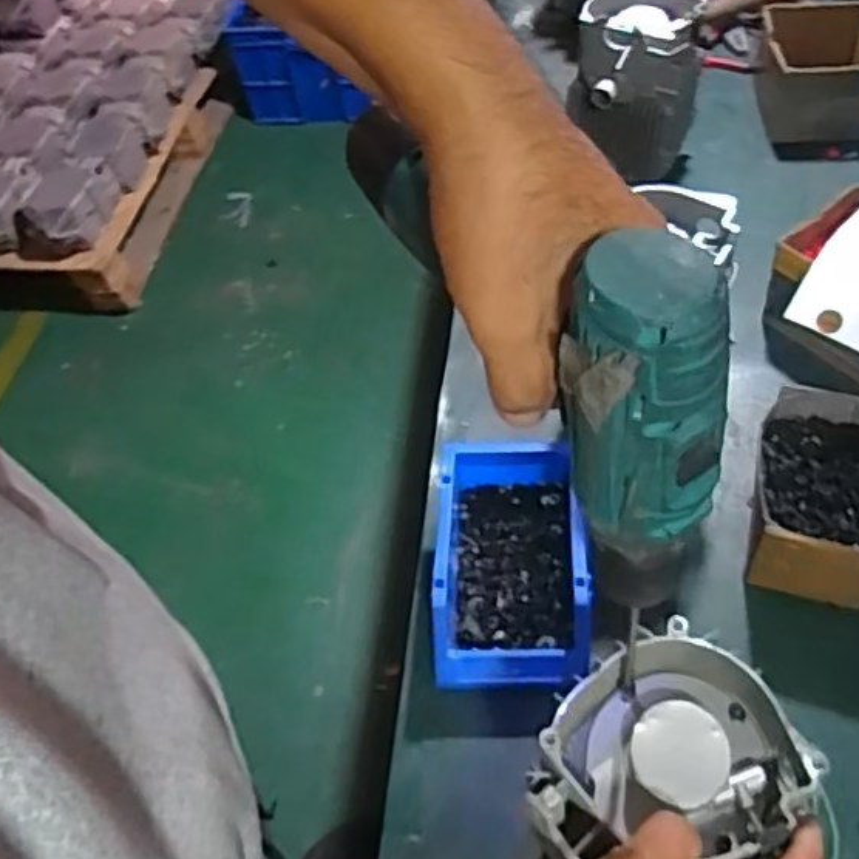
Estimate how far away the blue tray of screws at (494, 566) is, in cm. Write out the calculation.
Opposite edges: (511, 444), (511, 687)
Physical span: about 19.1 cm
Apparent span = 687 - 444 = 243 px
Focal length: about 890 px
Depth = focal length * physical span / apparent span = 890 * 19.1 / 243 = 70.0 cm
